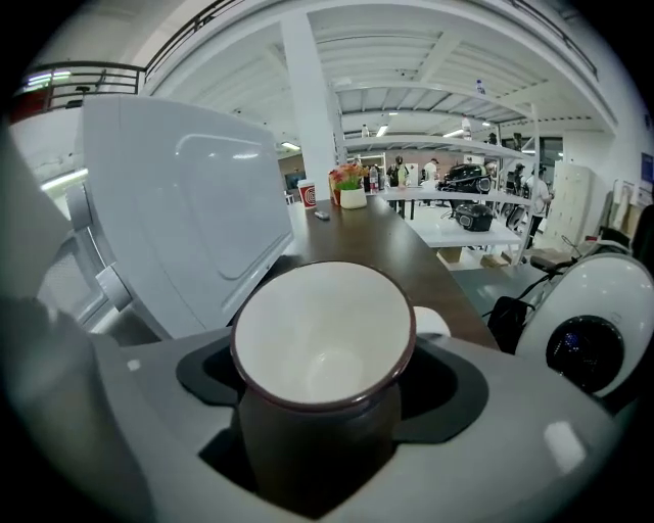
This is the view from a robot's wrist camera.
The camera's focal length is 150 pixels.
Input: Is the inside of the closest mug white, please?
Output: Yes, it's white.
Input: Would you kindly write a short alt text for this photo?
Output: A wide-angle view of a dark mug with a white interior held by a gripper in front of a brown table in a large, bright workspace.
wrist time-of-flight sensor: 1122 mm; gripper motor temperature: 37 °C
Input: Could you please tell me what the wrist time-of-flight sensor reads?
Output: The wrist time-of-flight sensor reads 1122 mm.
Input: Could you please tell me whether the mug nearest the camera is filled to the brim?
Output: No, it looks empty.
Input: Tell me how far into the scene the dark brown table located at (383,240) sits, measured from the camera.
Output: 0.291 metres
